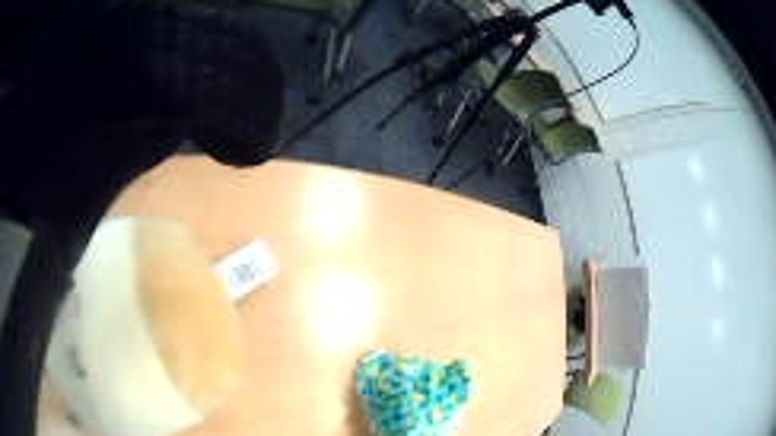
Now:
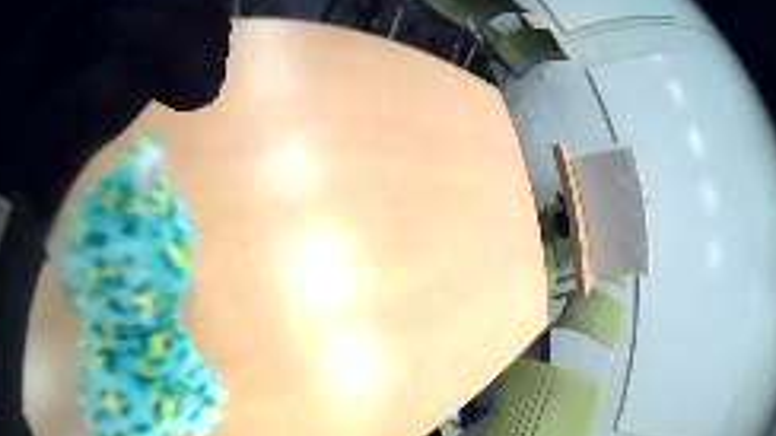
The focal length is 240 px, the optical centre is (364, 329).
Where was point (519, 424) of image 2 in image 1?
out of view
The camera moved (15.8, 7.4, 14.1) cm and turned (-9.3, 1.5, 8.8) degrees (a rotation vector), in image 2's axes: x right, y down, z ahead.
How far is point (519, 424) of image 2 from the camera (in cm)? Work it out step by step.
In image 1: out of view, so can't triangulate
Depth by eye ≈ 65.1 cm
